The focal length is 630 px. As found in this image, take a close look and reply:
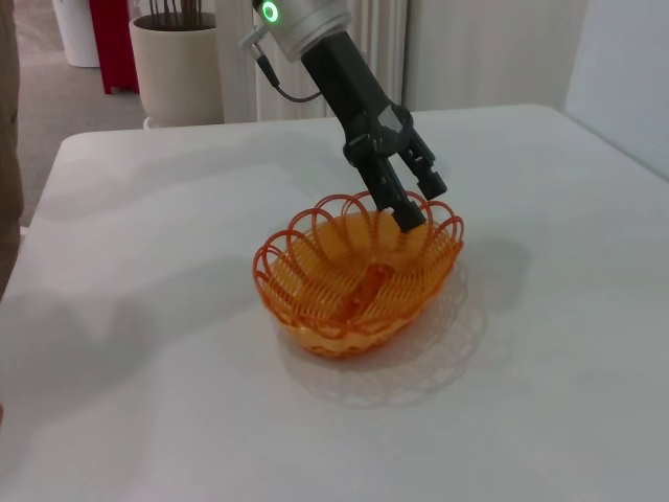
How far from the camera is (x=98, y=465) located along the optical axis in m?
0.32

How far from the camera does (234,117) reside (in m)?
1.79

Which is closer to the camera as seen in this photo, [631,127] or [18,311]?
[18,311]

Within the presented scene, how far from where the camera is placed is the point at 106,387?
36.8cm

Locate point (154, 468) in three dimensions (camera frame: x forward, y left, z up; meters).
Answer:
(0.321, 0.094, -0.108)

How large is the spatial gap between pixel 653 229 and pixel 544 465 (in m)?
0.29

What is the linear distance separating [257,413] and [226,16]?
144.8 centimetres

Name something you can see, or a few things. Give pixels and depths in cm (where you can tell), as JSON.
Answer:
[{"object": "beige plant pot", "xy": [179, 62], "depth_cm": 174.3}, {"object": "basket", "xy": [361, 278]}]

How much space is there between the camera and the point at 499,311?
43.4cm

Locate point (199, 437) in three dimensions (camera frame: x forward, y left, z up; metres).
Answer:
(0.338, 0.075, -0.098)

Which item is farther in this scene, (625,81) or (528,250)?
(625,81)

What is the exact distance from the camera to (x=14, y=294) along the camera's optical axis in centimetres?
44.6

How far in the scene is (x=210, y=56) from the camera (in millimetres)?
1770

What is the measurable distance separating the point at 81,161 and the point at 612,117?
1.855ft

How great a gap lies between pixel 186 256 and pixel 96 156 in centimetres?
23.3

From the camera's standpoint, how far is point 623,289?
459 mm

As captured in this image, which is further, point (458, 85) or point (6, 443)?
point (458, 85)

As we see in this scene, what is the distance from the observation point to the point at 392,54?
5.036 ft
